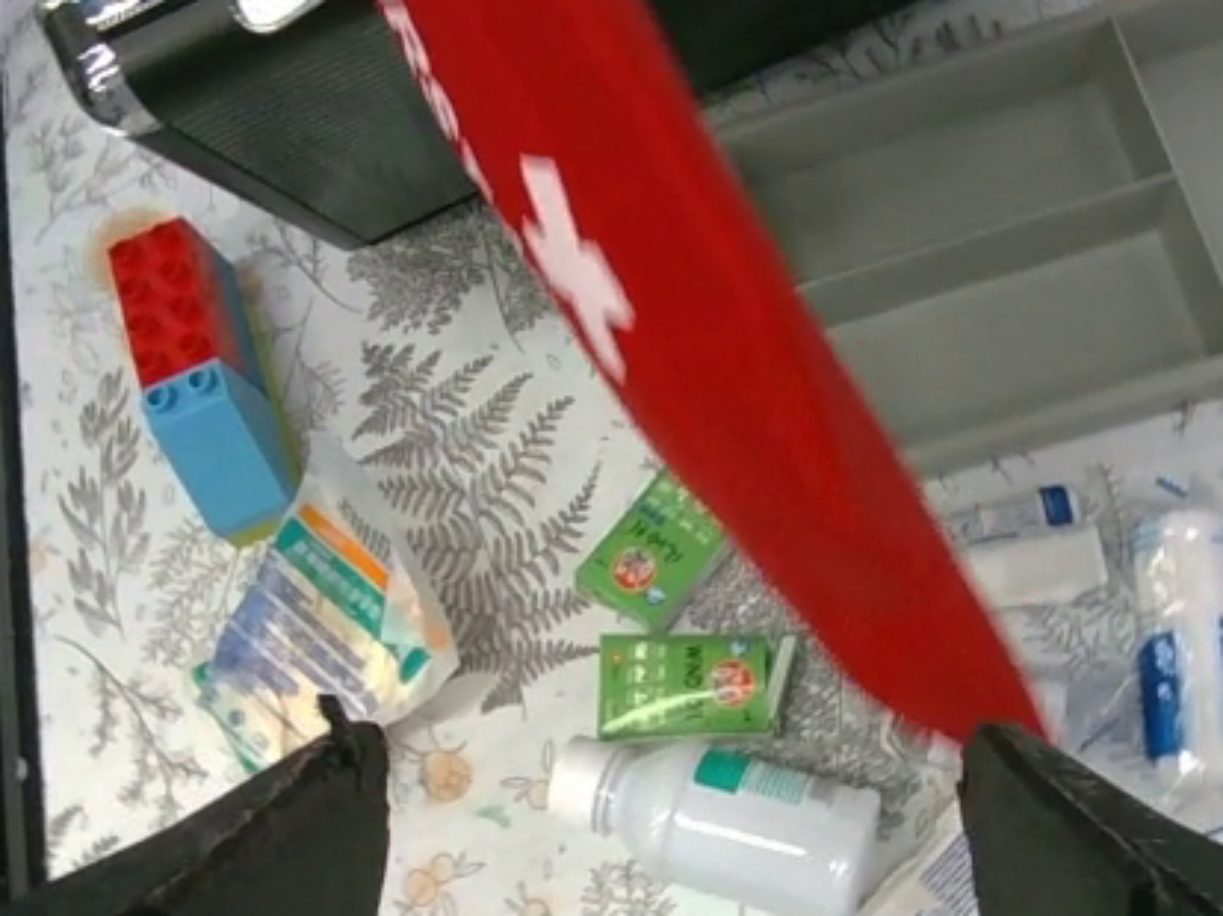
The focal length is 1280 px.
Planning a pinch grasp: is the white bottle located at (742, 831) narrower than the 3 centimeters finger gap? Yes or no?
no
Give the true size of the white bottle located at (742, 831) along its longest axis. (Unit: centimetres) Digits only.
10.2
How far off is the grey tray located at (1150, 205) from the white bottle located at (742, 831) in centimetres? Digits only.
25.6
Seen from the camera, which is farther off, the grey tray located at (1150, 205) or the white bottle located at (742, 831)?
grey tray
